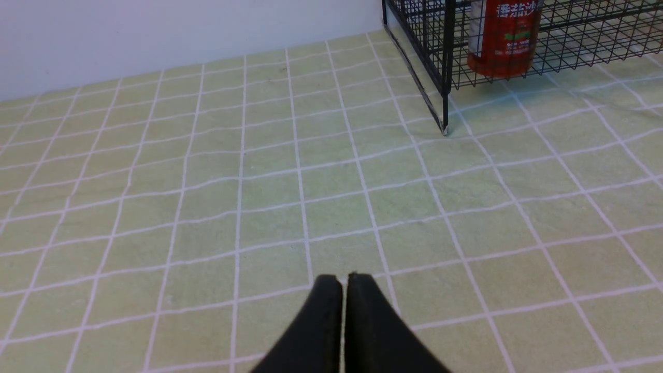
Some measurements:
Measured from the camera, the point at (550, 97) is 16.2 inches away.
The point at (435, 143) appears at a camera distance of 15.1 inches.
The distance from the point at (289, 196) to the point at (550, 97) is 9.7 inches.
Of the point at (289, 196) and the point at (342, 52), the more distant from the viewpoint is the point at (342, 52).
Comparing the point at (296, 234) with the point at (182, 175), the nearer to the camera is the point at (296, 234).
